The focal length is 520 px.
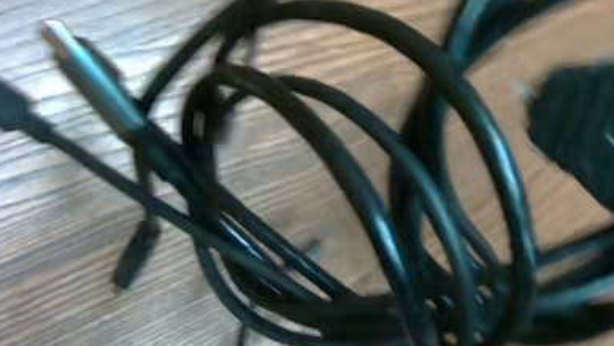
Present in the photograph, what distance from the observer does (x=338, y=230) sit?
31.1cm

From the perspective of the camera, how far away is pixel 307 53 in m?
0.31

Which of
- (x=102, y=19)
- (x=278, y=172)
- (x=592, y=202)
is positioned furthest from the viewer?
(x=592, y=202)

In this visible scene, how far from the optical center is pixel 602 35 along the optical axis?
1.348 ft

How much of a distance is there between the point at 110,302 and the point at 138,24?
140mm

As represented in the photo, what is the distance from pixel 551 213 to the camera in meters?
0.38

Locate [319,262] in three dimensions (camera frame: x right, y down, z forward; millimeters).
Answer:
(9, 53, 306)

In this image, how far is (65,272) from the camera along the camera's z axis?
0.848ft

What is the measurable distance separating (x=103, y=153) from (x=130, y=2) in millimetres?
77

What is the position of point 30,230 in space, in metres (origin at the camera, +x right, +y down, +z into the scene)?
(-0.126, 0.027, 0.254)

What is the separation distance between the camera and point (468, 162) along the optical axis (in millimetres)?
350

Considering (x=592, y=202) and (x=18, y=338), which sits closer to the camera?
(x=18, y=338)

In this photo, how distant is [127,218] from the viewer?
0.27m

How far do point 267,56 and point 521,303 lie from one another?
0.23 m

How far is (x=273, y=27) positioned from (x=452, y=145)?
0.14m

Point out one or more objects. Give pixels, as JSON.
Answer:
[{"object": "cables", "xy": [459, 311]}]

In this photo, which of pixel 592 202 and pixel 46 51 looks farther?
pixel 592 202

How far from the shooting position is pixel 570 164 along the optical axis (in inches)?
3.81
